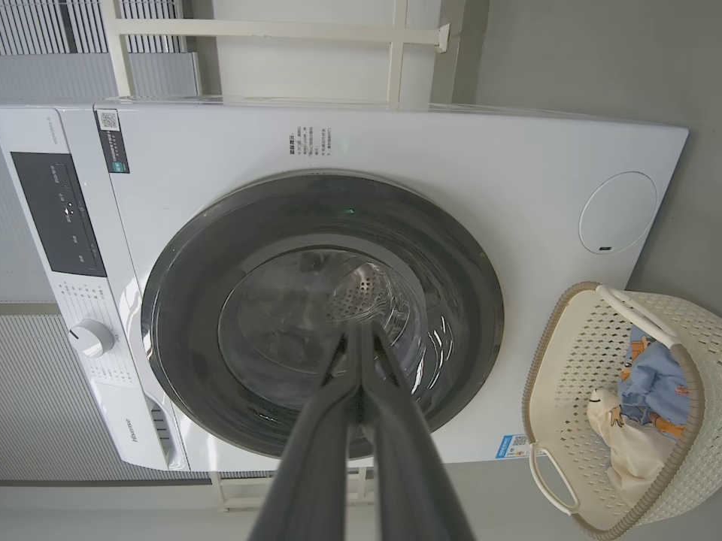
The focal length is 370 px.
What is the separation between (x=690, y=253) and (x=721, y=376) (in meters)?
0.184

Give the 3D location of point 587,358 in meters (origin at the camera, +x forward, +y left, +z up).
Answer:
(0.538, -0.327, -0.128)

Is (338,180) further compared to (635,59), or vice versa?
(635,59)

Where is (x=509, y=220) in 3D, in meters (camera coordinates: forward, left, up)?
(0.459, -0.182, 0.062)

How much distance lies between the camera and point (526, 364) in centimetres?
57.0

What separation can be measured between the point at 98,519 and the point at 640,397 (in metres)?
2.070

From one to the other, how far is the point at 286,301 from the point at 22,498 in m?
2.075

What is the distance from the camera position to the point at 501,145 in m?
0.415

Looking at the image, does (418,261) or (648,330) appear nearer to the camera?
(648,330)

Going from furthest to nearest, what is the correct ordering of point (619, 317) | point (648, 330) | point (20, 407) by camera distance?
1. point (20, 407)
2. point (619, 317)
3. point (648, 330)

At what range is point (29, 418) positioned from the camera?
149.2 centimetres

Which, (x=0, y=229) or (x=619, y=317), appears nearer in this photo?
(x=619, y=317)

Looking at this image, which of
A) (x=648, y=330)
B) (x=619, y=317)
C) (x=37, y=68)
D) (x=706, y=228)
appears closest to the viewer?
(x=648, y=330)

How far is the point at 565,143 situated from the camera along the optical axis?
0.421 m

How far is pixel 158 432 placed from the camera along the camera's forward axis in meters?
0.570

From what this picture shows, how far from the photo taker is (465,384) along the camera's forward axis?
53.4cm

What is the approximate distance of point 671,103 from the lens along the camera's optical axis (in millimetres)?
465

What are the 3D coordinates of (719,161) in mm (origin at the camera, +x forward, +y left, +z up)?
(409, -405, 124)

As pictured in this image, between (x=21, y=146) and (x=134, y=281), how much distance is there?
18.8cm

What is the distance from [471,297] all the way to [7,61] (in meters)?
1.442

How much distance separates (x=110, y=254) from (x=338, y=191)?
0.289 metres

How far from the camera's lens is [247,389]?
55.5 cm

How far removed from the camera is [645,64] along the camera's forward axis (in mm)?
501
